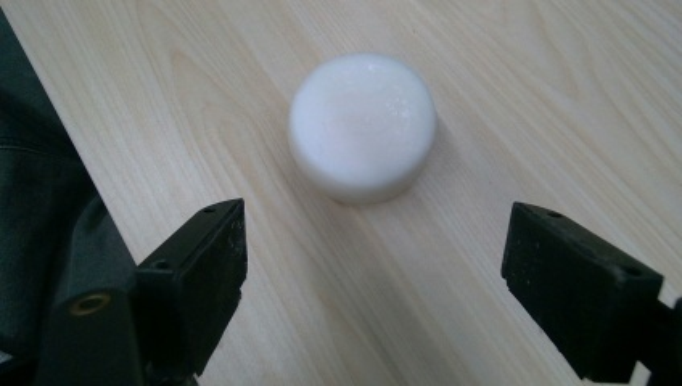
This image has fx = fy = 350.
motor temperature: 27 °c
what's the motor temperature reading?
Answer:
the motor temperature is 27 °c.
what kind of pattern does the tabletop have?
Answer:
it has a light wood grain pattern with streaky lines.
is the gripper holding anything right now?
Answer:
no, the jaws are open and not holding anything.
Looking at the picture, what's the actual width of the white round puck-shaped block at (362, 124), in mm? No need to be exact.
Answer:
63mm wide.
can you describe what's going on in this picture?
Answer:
a smooth, round white object sits on a pale wooden surface, just beyond two open black gripper jaws. some dark fabric shows past the edge of the surface on the left.
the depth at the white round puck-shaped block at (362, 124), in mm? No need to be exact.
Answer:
Close to 145mm.
